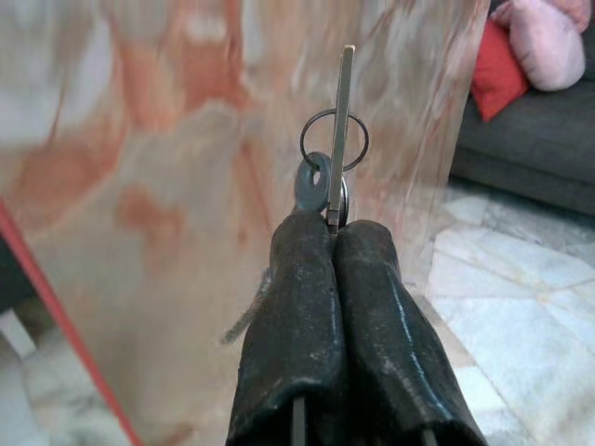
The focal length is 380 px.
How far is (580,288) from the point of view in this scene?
1.126 m

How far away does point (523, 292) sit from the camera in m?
1.109

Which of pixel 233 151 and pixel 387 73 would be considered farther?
pixel 387 73

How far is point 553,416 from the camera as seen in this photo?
2.724 feet

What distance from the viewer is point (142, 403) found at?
21.2cm

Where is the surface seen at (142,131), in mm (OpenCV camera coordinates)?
(-65, -38, 154)

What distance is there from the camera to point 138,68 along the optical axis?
0.144m

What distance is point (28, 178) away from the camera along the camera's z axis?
0.124 meters

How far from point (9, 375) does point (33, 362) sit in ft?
0.161

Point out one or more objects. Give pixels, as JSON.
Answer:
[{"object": "keys", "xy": [337, 139]}]

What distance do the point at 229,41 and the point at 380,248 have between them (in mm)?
143

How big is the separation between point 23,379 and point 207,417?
0.838 m

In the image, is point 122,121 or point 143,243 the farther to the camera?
point 143,243

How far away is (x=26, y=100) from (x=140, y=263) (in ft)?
0.275

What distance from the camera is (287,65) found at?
223 millimetres

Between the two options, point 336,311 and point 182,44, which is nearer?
point 336,311

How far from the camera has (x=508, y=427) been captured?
81.1cm

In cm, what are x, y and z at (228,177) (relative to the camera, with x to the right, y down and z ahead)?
(-4.1, -2.6, 21.0)
